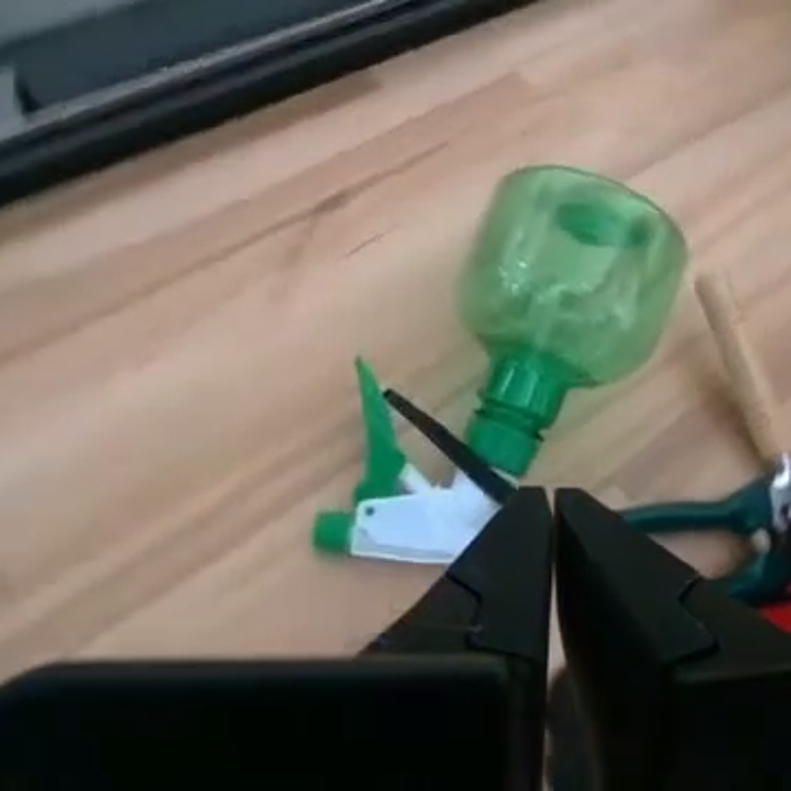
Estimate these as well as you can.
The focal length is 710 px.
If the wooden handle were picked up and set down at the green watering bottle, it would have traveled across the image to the left.
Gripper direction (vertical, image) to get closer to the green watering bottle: up.
